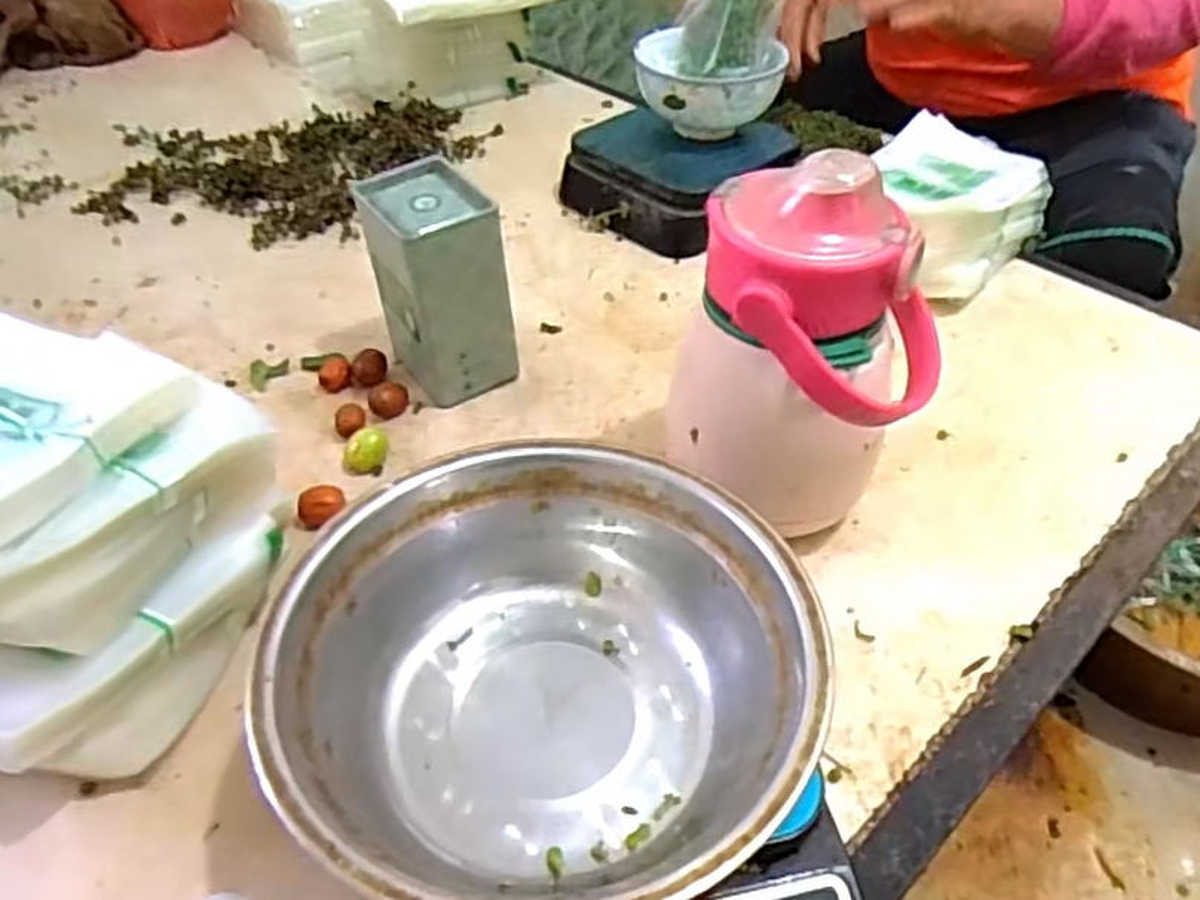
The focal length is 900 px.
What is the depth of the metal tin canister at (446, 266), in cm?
55.5
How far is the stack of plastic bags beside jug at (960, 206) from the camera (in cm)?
66.9
